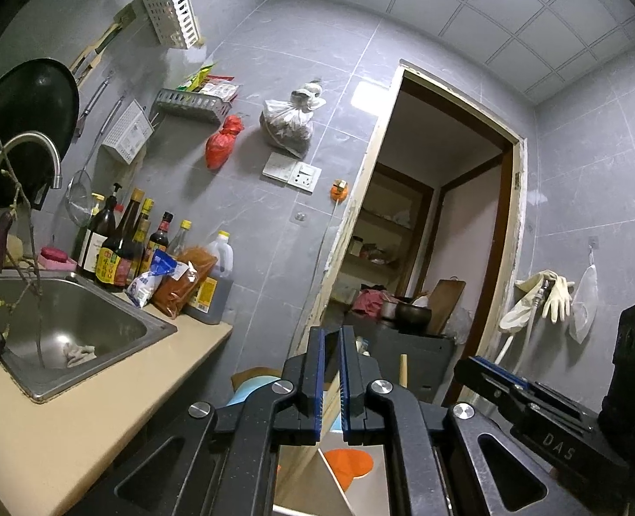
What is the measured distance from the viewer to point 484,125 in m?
1.030

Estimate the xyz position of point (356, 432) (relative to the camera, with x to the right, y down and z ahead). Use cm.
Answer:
(1.0, 4.9, 6.3)

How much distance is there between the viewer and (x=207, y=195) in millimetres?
780

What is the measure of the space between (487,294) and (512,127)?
2.864 feet

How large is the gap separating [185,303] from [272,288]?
10.22 inches

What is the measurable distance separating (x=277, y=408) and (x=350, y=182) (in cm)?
83.6

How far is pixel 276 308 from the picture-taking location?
30.98 inches

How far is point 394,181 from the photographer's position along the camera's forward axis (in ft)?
7.329

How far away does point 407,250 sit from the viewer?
2180 mm

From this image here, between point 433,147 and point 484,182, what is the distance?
0.616 metres

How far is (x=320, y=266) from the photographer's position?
0.814 metres

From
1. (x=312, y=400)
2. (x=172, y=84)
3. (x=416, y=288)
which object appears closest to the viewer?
(x=312, y=400)

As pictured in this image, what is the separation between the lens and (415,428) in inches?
2.15

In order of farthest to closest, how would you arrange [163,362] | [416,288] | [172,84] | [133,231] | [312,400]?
[416,288], [172,84], [133,231], [163,362], [312,400]

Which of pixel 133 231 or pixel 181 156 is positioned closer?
pixel 133 231

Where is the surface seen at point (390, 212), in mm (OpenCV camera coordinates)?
(633, -398, 2269)

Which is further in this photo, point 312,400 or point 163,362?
point 163,362

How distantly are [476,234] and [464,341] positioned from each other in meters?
0.731

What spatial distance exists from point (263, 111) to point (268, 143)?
0.116 metres

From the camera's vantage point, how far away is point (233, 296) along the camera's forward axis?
77.1cm

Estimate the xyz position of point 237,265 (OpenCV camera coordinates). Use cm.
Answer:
(-24.0, 2.1, 77.8)

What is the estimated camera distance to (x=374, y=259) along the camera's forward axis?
218.9cm

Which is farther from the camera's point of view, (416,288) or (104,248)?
(416,288)
